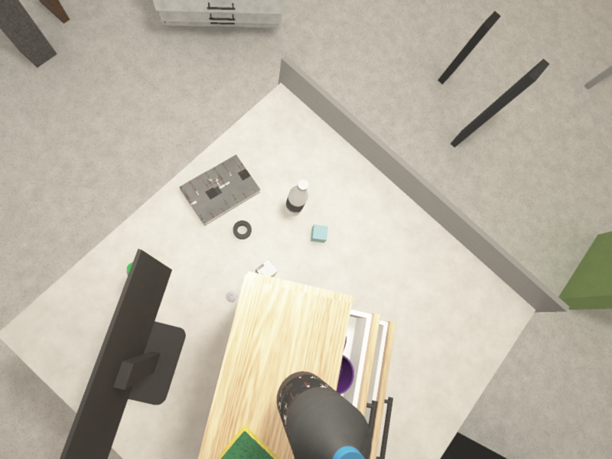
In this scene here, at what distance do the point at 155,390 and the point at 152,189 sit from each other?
1.143 metres

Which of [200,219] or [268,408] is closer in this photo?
[268,408]

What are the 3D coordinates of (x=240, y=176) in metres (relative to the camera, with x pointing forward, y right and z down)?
(1.239, -0.216, -0.176)

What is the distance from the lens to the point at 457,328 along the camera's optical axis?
1262mm

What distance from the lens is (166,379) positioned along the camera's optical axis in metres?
1.084

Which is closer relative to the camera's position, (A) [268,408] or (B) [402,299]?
(A) [268,408]

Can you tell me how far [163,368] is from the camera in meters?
1.089

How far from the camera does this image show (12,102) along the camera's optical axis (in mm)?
1922

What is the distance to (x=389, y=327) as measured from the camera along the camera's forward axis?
31.73 inches

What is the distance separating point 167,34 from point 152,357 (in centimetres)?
189.0

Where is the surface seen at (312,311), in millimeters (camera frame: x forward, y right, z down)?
(668, 12, 147)

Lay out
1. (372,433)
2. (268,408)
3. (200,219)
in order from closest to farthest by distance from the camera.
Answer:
(268,408), (372,433), (200,219)

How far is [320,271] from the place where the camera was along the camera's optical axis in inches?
48.64

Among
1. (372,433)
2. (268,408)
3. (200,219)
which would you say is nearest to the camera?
(268,408)

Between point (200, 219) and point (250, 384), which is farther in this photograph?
point (200, 219)

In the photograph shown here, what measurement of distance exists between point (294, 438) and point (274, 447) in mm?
247

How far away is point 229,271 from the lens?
1.191m

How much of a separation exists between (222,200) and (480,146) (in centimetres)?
176.4

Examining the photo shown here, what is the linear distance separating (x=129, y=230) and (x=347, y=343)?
2.595 feet

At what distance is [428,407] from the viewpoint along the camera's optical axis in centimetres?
118.8

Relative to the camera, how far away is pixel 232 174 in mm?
1237

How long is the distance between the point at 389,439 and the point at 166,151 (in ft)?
5.500

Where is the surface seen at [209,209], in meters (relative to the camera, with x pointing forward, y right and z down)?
(1.198, -0.309, -0.065)
